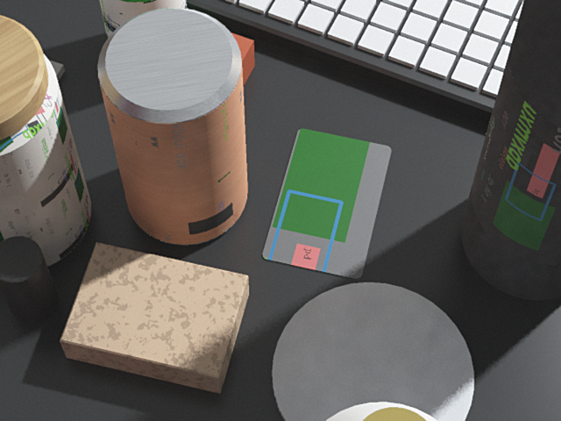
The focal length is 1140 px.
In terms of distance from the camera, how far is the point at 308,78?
0.667 metres

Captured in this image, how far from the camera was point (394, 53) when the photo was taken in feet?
2.148

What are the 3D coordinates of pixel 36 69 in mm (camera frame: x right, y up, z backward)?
(-107, 62, -503)

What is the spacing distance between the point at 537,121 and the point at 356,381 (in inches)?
6.61

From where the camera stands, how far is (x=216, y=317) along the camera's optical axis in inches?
22.27

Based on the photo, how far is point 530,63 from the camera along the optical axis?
1.505ft

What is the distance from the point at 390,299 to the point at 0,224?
0.656 feet

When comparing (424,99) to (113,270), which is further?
(424,99)

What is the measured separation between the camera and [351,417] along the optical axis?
437 mm

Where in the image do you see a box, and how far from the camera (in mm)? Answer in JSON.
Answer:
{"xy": [156, 317], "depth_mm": 566}

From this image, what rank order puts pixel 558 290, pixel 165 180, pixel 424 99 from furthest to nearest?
pixel 424 99, pixel 558 290, pixel 165 180

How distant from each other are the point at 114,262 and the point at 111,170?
7.3cm

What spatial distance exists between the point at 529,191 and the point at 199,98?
6.07 inches

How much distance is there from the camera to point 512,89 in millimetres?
484

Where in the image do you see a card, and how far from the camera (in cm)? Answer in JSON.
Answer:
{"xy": [328, 203], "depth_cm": 62.3}

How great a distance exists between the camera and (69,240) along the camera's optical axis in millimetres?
594

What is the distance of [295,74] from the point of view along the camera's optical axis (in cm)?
66.8

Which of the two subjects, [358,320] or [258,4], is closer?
[358,320]

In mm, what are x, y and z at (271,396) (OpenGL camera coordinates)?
(-5, -93, -568)
